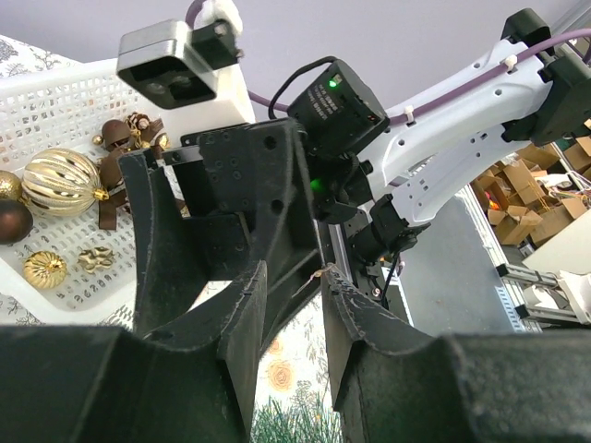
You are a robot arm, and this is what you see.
- Still short of the matte brown bauble at pixel (x=15, y=216) after the jaws advance 10 centimetres straight ahead? Write 1 for yes and 0 for no.
- 1
- The glittery gold bauble at pixel (x=46, y=269) on the left side of the tool? Write 1 for yes and 0 for no.
- 1
- Figure out whether the matte brown bauble at pixel (x=15, y=216) lies left or right of the hand.
- Left, no doubt.
- Tell me whether the jaws would still fall short of the glittery gold bauble at pixel (x=46, y=269) once pushed 5 centimetres along their axis. Write 1 for yes and 0 for no.
- 1
